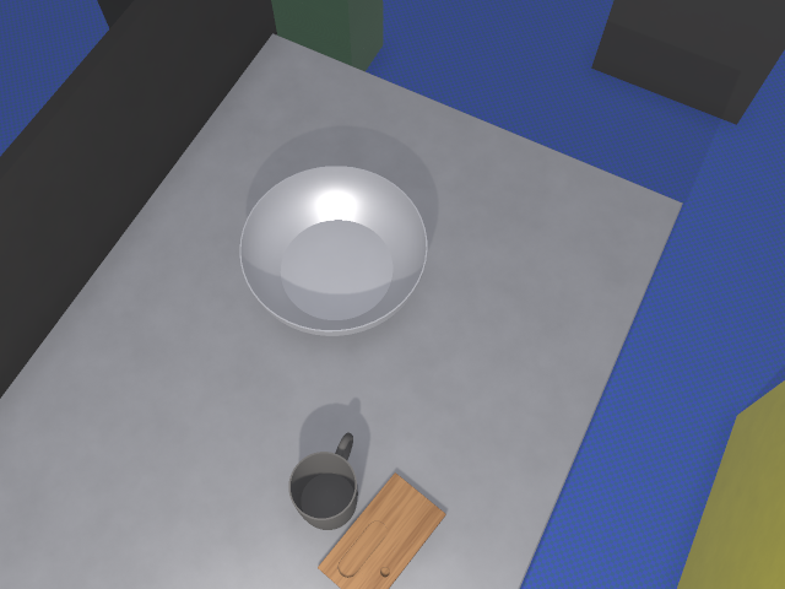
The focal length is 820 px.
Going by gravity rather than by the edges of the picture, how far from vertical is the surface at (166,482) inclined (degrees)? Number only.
90

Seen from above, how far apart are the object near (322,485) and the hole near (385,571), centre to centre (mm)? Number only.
114

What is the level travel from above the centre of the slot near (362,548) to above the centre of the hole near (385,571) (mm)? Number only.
39

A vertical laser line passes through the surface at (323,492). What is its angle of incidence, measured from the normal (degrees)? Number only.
0

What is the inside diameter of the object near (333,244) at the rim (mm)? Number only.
251

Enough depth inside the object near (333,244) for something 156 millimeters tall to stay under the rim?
nope

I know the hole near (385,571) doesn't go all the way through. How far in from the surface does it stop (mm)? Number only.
7

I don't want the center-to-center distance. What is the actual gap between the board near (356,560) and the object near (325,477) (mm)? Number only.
7

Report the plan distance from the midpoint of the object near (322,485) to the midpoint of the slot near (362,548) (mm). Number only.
76

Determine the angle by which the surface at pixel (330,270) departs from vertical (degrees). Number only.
90

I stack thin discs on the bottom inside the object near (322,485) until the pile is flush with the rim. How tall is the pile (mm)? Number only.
93

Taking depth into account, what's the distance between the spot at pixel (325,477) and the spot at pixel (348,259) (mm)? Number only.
316

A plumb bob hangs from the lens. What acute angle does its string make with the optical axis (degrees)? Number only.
25

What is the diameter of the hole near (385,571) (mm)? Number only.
12

